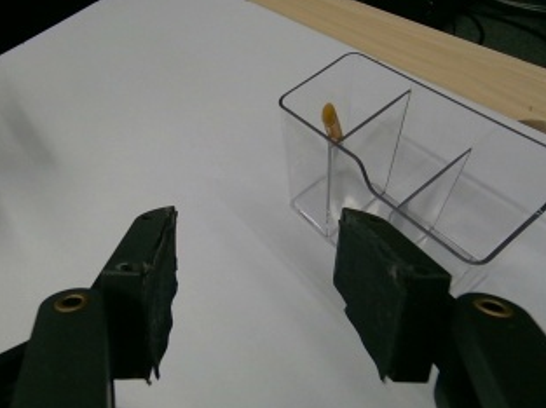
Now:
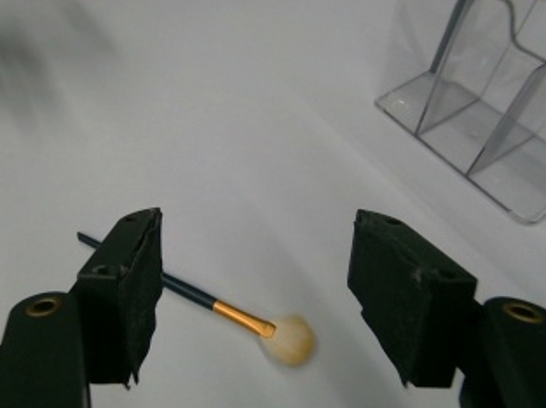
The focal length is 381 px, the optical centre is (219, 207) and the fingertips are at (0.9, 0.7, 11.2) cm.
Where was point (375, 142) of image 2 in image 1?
[291, 245]
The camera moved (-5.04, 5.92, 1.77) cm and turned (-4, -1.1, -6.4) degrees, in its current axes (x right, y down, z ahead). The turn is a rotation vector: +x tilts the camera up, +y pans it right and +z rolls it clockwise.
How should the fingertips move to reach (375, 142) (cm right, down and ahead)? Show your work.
Same point in image 1: (291, 245)
Lens distortion: small
Without the rotation = (291, 245) rotated by (4, 1.1, 6.4) degrees = (295, 227)
Shift in y = 227 - 142 = 85 px
Pixels from centre = 227 - 207 = 20 px
Depth = (focal length × move down - pixels from centre × move ahead) / shift = (381 × 5.92 - 20 × 1.77) / 85 = (2255.52 - 35.4) / 85 = 2220.12 / 85 = 26.1 cm
Right of the camera = (x - centre x) × depth / focal length = (375 - 219) × 26.1 / 381 = 10.7 cm
Down from the camera = (y - centre y) × depth / focal length = (142 - 207) × 26.1 / 381 = -4.5 cm
From the fingertips = (right, down, depth) - fingertips = (10.7, -4.5, 26.1) - (0.9, 0.7, 11.2) = (9.8, -5.2, 14.9) cm
Is that point where the fingertips would close? no
